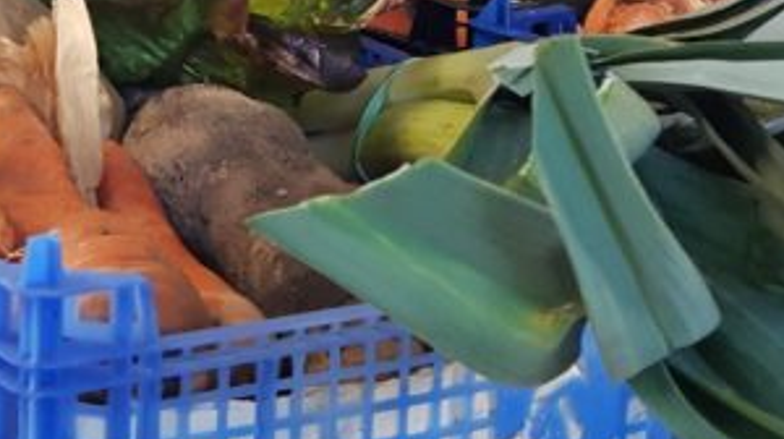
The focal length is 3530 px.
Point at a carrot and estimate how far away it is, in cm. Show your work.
Pixel: (163, 233)
Edges: (103, 147), (241, 322)
Apparent size = √((241 − 103)² + (322 − 147)²) = 223 px
Real size ≈ 10.5 cm
Depth = focal length × real size / apparent size = 3530 × 10.5 / 223 = 166.2 cm
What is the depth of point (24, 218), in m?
1.61
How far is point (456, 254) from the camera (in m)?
1.42
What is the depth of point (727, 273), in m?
1.49
